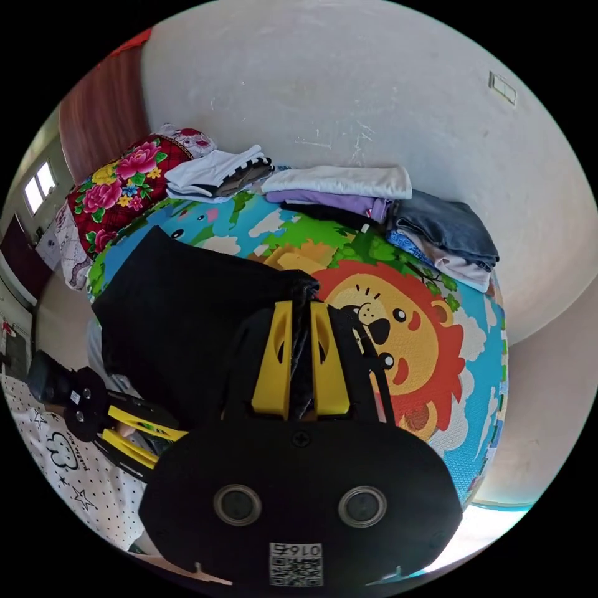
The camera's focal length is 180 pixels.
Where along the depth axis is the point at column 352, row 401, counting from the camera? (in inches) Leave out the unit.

2.4

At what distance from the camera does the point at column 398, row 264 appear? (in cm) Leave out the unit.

38.7

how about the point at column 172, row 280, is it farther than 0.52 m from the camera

no

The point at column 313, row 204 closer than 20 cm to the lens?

no

